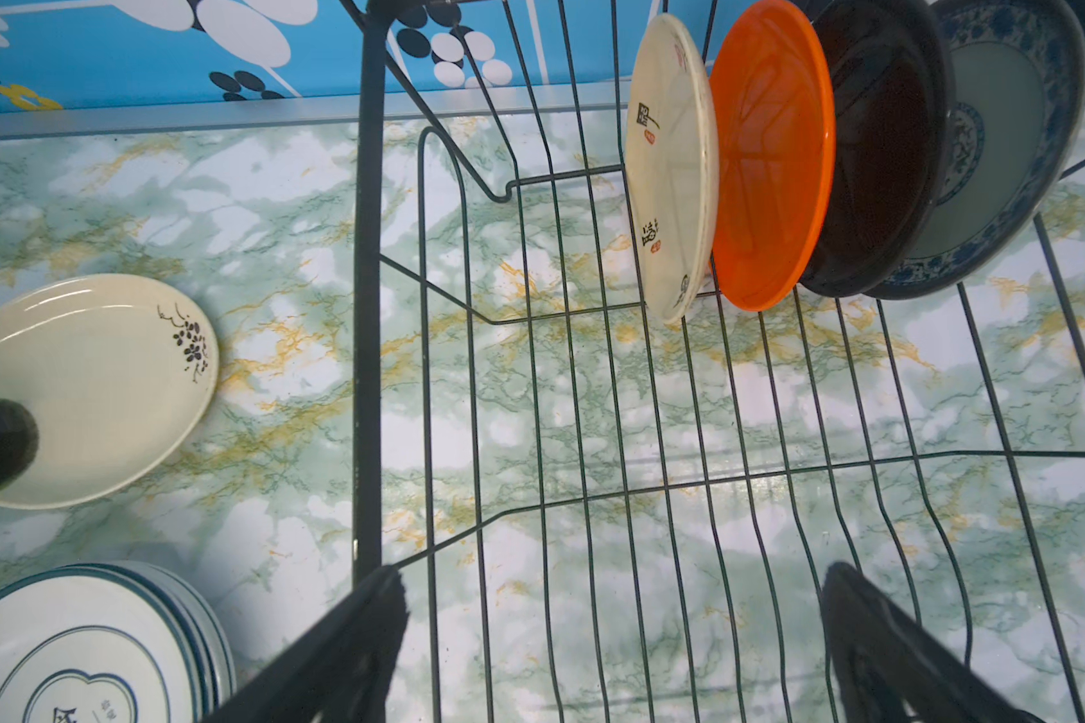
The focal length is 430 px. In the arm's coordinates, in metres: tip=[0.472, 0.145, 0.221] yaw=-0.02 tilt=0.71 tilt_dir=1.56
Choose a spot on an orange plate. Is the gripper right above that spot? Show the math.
Orange plate: pixel (772, 93)
Spot straight below the gripper: (607, 502)
Offset right in the image: about 0.087 m
Offset up in the image: about 0.202 m
Image right, in the arm's axes = (cos(yaw), sin(yaw)) = (cos(-0.02), sin(-0.02)) = (1.000, -0.020)
Image up, in the arm's axes = (-sin(yaw), cos(yaw)) = (0.020, 1.000)
Move = offset right * image right + offset up * image up = 0.087 * (1.000, -0.020) + 0.202 * (0.020, 1.000) = (0.091, 0.200) m
Goal = tip + move = (0.472, 0.145) + (0.091, 0.200) = (0.563, 0.345) m
Length of the move = sqrt(0.091^2 + 0.200^2) = 0.220 m
Lined up (within 0.02 m)? 0.220 >= 0.02, so no
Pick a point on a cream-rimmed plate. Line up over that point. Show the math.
Cream-rimmed plate: pixel (100, 350)
Spot straight below the gripper: (607, 502)
Offset right in the image: about -0.375 m
Offset up in the image: about 0.098 m
Image right, in the arm's axes = (cos(yaw), sin(yaw)) = (cos(-0.02), sin(-0.02)) = (1.000, -0.020)
Image up, in the arm's axes = (-sin(yaw), cos(yaw)) = (0.020, 1.000)
Move = offset right * image right + offset up * image up = -0.375 * (1.000, -0.020) + 0.098 * (0.020, 1.000) = (-0.373, 0.106) m
Goal = tip + move = (0.472, 0.145) + (-0.373, 0.106) = (0.099, 0.251) m
Length of the move = sqrt((-0.373)^2 + 0.106^2) = 0.388 m
Lined up already (within 0.02 m)? 0.388 >= 0.02, so no
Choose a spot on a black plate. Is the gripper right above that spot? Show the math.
Black plate: pixel (883, 45)
Spot straight below the gripper: (607, 502)
Offset right in the image: about 0.135 m
Offset up in the image: about 0.212 m
Image right, in the arm's axes = (cos(yaw), sin(yaw)) = (cos(-0.02), sin(-0.02)) = (1.000, -0.020)
Image up, in the arm's axes = (-sin(yaw), cos(yaw)) = (0.020, 1.000)
Move = offset right * image right + offset up * image up = 0.135 * (1.000, -0.020) + 0.212 * (0.020, 1.000) = (0.139, 0.209) m
Goal = tip + move = (0.472, 0.145) + (0.139, 0.209) = (0.611, 0.354) m
Length of the move = sqrt(0.139^2 + 0.209^2) = 0.251 m
Lined up (within 0.02 m)? 0.251 >= 0.02, so no
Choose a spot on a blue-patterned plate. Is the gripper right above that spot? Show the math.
Blue-patterned plate: pixel (1012, 29)
Spot straight below the gripper: (607, 502)
Offset right in the image: about 0.190 m
Offset up in the image: about 0.211 m
Image right, in the arm's axes = (cos(yaw), sin(yaw)) = (cos(-0.02), sin(-0.02)) = (1.000, -0.020)
Image up, in the arm's axes = (-sin(yaw), cos(yaw)) = (0.020, 1.000)
Move = offset right * image right + offset up * image up = 0.190 * (1.000, -0.020) + 0.211 * (0.020, 1.000) = (0.194, 0.207) m
Goal = tip + move = (0.472, 0.145) + (0.194, 0.207) = (0.666, 0.352) m
Length of the move = sqrt(0.194^2 + 0.207^2) = 0.284 m
Lined up (within 0.02 m)? 0.284 >= 0.02, so no
